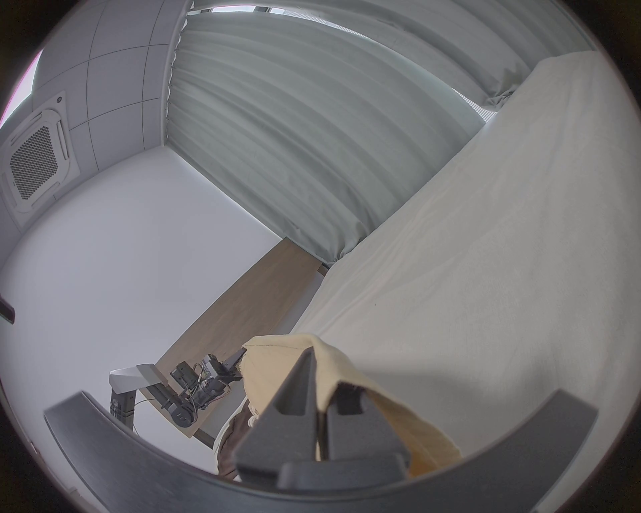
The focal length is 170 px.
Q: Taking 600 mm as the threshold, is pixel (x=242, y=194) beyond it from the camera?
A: yep
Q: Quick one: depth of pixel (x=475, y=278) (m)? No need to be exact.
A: 0.20 m
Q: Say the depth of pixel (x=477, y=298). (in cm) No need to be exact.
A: 18 cm
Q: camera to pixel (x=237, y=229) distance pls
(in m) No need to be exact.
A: 1.39 m
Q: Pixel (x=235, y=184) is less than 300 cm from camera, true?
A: yep
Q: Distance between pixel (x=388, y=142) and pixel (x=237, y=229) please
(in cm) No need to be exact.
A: 128 cm
